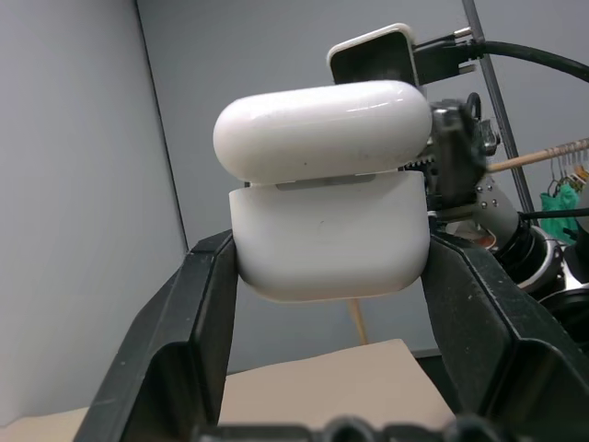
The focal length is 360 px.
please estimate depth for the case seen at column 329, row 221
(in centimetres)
8.7 centimeters
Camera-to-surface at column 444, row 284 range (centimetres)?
8.4 centimeters
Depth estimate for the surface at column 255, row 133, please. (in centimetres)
7.8 centimeters
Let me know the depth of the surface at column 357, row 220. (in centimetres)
8.6 centimeters
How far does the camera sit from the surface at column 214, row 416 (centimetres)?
7.0 centimeters
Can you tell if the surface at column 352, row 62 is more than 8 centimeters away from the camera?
yes
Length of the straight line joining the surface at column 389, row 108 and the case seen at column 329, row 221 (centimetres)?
2.9 centimeters
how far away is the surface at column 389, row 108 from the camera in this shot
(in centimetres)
7.7 centimeters
